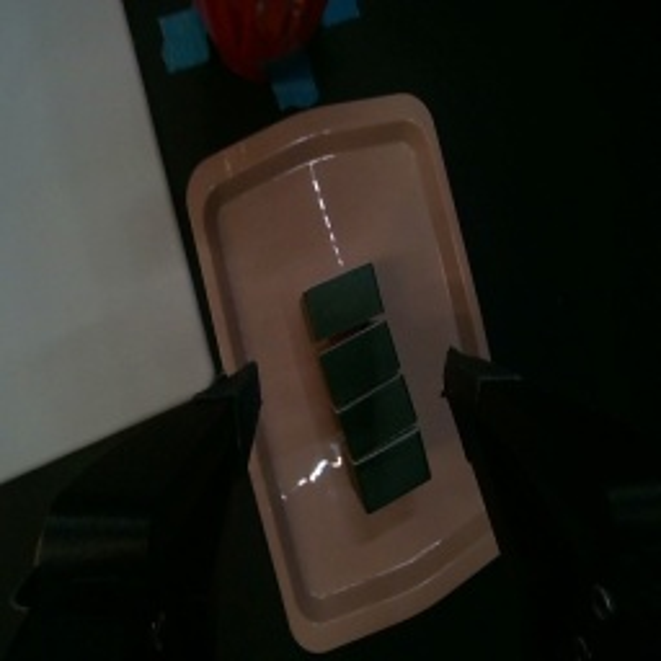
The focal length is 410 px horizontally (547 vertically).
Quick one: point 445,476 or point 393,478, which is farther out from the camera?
Point 445,476
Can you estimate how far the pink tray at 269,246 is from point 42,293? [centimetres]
12.5 cm
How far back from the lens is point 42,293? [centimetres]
21.8 cm
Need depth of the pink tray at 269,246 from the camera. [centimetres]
24.1 cm
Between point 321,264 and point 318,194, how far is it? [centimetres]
3.2 cm
